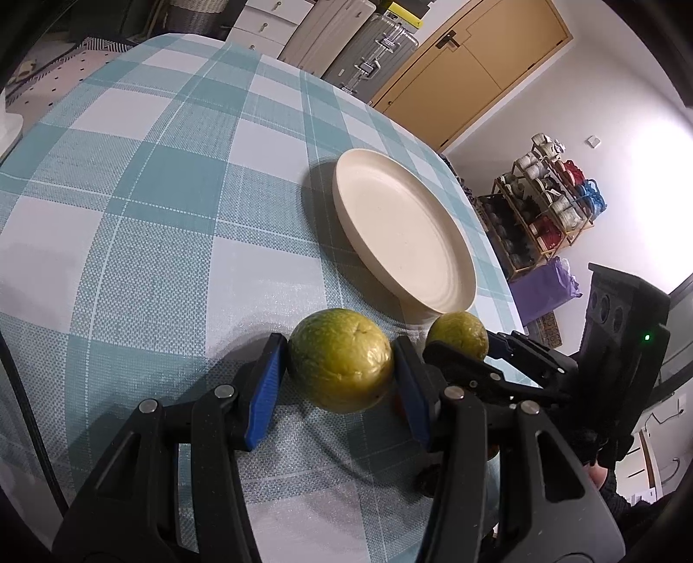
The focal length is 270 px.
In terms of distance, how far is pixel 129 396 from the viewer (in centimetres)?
7.9

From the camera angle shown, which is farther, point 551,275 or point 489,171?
point 489,171

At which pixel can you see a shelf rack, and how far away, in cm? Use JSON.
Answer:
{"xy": [547, 209], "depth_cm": 128.9}

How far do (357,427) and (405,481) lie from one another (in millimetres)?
59

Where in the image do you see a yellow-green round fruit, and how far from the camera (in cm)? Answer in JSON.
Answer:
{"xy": [340, 366], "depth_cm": 9.7}

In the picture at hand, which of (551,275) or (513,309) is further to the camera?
(551,275)

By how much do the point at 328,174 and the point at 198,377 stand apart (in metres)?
0.21

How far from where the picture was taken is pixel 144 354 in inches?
3.69

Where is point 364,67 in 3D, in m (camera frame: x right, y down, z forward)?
(0.140, -1.196, 1.230)

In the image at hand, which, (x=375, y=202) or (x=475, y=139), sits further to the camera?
(x=475, y=139)

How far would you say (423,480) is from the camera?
0.439ft

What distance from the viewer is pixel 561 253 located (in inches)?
52.53

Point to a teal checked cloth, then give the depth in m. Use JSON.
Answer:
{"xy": [151, 195], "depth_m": 0.130}

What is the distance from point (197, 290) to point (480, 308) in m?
0.32

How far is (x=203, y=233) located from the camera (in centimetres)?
14.2

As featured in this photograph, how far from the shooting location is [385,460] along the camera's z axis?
13.6 cm

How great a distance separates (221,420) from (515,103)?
2.89 m

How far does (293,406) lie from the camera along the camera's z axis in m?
0.12

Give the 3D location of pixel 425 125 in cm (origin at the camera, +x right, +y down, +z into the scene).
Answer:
(79.9, -136.2, 214.2)

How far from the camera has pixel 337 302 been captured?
0.18 metres
